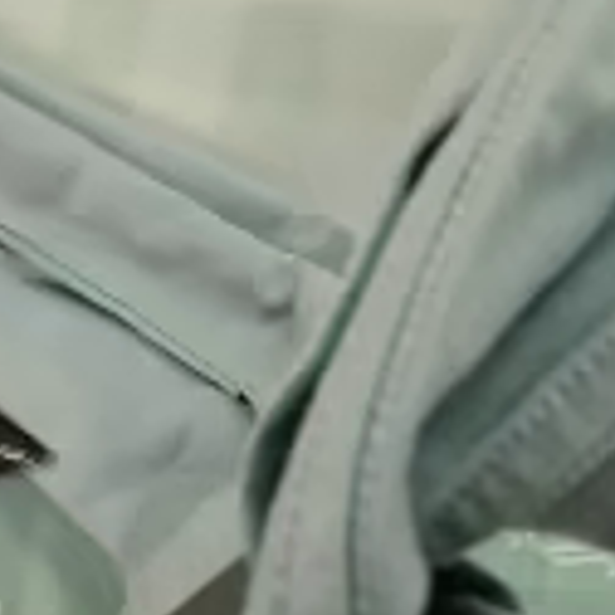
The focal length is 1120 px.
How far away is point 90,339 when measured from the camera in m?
0.443

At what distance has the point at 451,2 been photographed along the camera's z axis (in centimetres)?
41.9

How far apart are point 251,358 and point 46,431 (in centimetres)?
8.7

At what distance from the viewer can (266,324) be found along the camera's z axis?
426 millimetres

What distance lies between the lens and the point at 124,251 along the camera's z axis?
0.446 meters

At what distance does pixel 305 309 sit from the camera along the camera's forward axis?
0.421 m

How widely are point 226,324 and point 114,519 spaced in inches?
3.44

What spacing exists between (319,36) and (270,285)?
0.322ft

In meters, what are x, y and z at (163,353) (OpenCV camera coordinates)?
(-0.056, 0.018, 0.435)

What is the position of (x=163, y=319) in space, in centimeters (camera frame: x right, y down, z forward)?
(-5.6, 0.5, 43.5)

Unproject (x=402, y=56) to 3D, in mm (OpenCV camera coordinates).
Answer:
(35, -94, 422)

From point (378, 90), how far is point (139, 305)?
0.405 ft

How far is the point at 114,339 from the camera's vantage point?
0.441 metres

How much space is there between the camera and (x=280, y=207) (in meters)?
0.431

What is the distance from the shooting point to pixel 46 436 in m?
0.436

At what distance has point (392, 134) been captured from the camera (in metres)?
0.419

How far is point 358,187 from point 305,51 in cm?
6.0
